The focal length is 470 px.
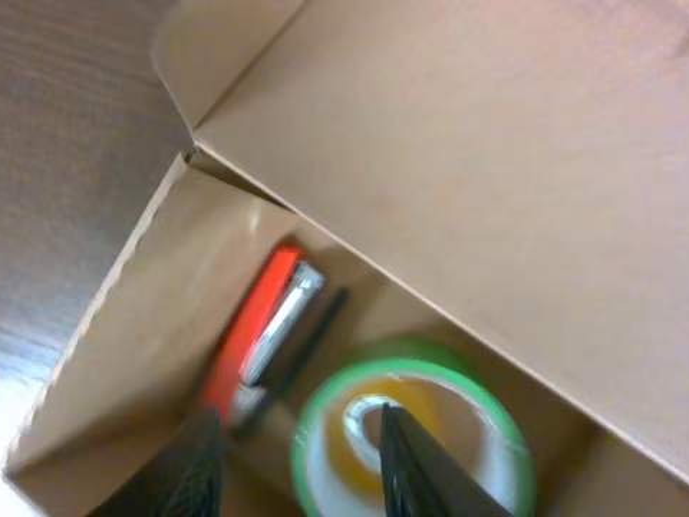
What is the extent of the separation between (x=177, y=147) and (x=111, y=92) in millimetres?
50

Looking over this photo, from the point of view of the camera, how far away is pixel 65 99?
24.7 cm

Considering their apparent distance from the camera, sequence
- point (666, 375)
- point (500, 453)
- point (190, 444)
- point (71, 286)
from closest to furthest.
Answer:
point (190, 444)
point (666, 375)
point (500, 453)
point (71, 286)

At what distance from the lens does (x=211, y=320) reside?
0.21 m

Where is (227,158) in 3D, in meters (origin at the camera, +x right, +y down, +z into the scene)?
(-0.034, -0.029, 0.131)

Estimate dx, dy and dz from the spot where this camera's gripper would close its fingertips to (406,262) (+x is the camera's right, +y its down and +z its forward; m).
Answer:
(0.025, -0.034, 0.034)

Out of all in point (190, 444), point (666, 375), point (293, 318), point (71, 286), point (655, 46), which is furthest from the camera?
point (71, 286)

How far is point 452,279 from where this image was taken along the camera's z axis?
5.07 inches

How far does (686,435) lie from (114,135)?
0.27m

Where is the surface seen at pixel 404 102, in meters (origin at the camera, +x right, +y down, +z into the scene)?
(0.017, -0.046, 0.138)

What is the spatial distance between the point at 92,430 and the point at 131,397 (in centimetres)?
1.9

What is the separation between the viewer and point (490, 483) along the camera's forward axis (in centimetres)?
18.9

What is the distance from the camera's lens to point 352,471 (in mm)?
214

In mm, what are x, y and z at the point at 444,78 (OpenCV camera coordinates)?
(29, -54, 141)

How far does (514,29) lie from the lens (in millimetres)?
147

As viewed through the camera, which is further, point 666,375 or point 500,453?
point 500,453

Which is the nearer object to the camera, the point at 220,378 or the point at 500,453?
the point at 500,453

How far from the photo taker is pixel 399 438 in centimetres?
7.8

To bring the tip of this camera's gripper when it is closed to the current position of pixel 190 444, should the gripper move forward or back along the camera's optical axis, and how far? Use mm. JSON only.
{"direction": "back", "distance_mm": 22}

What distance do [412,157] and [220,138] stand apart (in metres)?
0.06

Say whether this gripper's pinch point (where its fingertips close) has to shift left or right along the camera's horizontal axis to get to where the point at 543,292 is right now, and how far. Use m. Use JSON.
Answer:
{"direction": "right", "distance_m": 0.062}

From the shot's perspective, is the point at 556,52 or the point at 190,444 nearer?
the point at 190,444

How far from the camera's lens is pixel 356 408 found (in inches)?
8.41

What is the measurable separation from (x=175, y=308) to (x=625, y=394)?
146mm

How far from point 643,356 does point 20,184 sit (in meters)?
0.30

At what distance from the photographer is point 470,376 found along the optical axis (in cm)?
18.3

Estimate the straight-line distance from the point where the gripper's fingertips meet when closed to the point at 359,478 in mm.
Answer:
138
